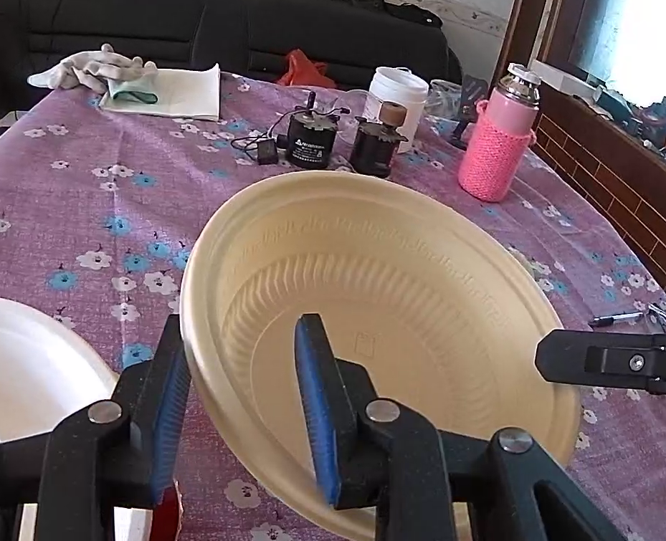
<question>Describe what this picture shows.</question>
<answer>A gripper with black and blue fingers is at a large cream basin over a purple floral tablecloth, with a pink-covered bottle, a white container, black cylindrical devices and gloves further back, and a dark sofa behind.</answer>
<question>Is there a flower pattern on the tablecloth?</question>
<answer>Yes, the tablecloth has a flower pattern.</answer>
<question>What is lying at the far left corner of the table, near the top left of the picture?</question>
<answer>It is a pale fabric work glove.</answer>
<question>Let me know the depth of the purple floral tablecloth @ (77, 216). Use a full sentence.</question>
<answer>By my estimate, the purple floral tablecloth @ (77, 216) is 34.1 cm from the camera.</answer>
